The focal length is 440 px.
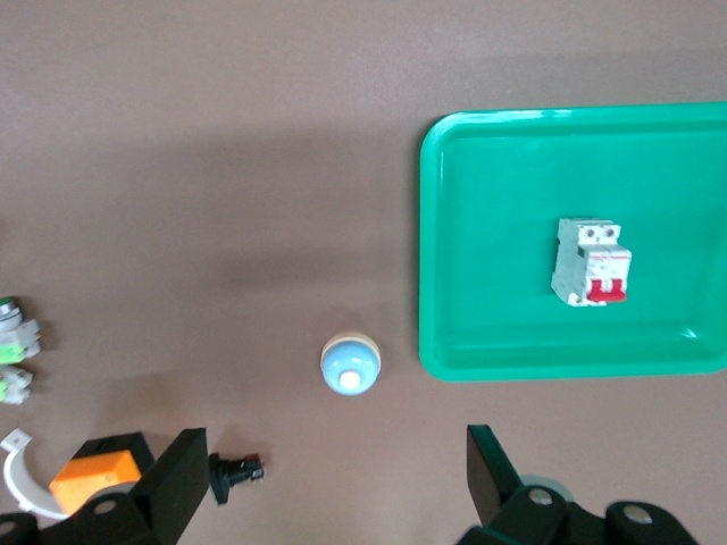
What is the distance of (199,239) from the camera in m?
0.431

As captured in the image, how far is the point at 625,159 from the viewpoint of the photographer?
402 millimetres

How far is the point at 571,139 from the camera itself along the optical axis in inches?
15.56

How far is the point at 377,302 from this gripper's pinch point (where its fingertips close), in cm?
29.4

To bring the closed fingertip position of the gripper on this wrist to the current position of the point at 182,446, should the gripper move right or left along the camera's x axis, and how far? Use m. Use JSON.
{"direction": "left", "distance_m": 0.045}

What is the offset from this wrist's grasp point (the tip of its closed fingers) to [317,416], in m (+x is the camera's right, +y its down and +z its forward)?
(-0.045, 0.104, 0.343)

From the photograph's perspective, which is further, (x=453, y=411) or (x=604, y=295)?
(x=453, y=411)

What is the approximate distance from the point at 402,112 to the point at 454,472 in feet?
1.380

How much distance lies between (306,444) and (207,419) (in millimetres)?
119

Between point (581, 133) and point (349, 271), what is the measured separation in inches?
9.80

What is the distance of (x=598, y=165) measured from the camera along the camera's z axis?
15.89 inches

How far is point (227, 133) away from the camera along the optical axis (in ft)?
1.297

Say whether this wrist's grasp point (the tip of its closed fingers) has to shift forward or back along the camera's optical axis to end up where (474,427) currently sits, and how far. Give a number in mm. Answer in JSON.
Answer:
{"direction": "back", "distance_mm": 22}

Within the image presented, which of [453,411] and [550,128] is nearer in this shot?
[550,128]

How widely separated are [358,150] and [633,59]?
24.8 centimetres

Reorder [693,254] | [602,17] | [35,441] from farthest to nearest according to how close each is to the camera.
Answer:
[35,441] > [693,254] > [602,17]

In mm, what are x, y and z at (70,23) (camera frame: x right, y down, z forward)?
(-247, -210, 364)

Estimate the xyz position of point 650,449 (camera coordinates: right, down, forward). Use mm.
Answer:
(340, 209, 521)

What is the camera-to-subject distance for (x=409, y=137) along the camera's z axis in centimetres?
39.6

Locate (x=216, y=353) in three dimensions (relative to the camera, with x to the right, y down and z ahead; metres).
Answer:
(-0.163, 0.087, 0.478)

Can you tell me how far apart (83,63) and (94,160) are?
82 millimetres

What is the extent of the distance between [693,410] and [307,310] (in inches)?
17.94

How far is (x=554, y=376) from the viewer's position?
457mm

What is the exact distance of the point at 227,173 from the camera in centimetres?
40.8

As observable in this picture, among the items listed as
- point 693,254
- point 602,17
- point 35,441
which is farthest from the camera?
point 35,441

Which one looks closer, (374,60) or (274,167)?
(374,60)

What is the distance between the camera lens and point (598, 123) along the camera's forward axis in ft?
1.221
